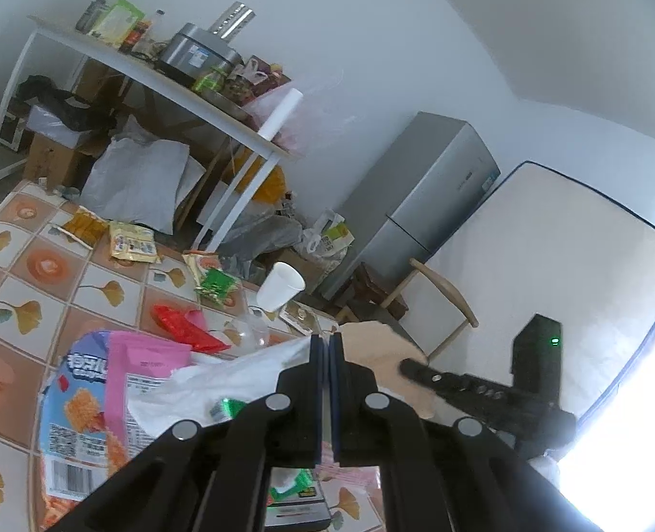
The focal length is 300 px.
Please tell me the depth of the spot at pixel x=316, y=202 as seen from the camera. Give it in meters. Just the number.
Answer: 2.32
quick check: the spot at pixel x=83, y=291 or the spot at pixel x=354, y=61 closer to cam?
Answer: spot at pixel x=83, y=291
Which is closer to where the photo was taken from, the spot at pixel x=317, y=300 or the spot at pixel x=193, y=212?
Answer: spot at pixel x=193, y=212
what is distance between the spot at pixel x=316, y=202 and the spot at pixel x=193, y=212
Give it in meters. Just the number.
Answer: 1.02
How far into the scene is the spot at pixel x=398, y=97, counting from the camera? Give it in meters. Just the number.
Answer: 2.03
depth of the spot at pixel x=426, y=151
Give it in meters. Just the number.
Answer: 1.86
